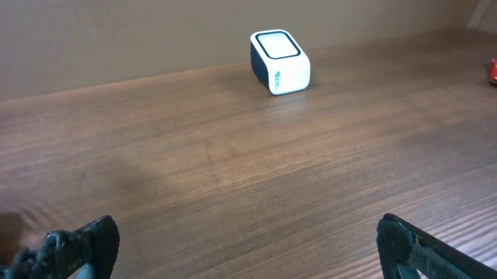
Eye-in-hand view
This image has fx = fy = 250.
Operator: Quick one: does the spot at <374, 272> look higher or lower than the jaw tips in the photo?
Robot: Lower
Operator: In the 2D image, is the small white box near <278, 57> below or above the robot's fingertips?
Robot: Above
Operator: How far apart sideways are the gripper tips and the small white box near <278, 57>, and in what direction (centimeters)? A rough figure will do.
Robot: Right: 5 cm
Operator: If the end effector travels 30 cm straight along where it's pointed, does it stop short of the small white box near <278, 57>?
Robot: Yes
